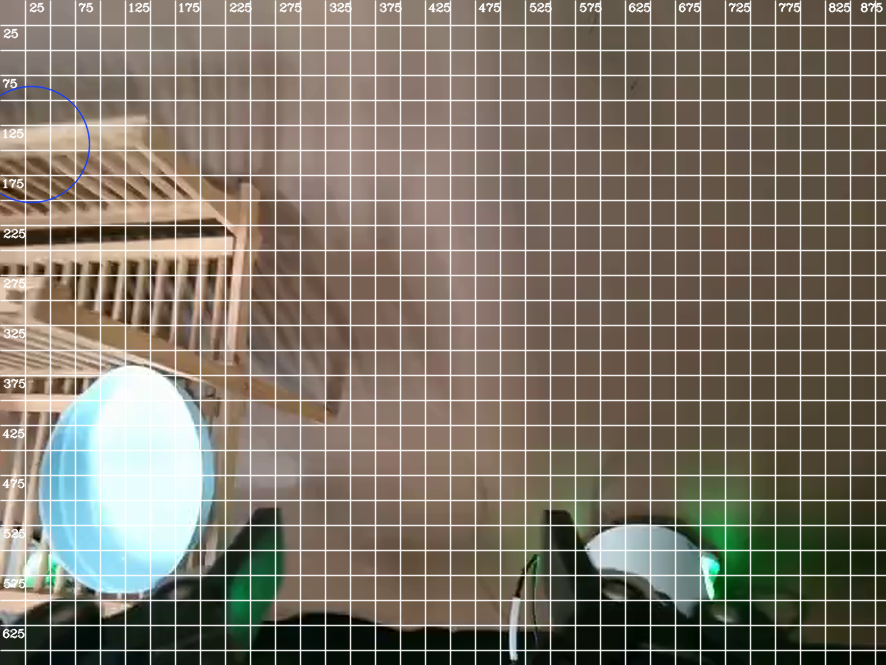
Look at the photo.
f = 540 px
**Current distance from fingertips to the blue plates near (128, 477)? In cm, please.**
44.2 cm

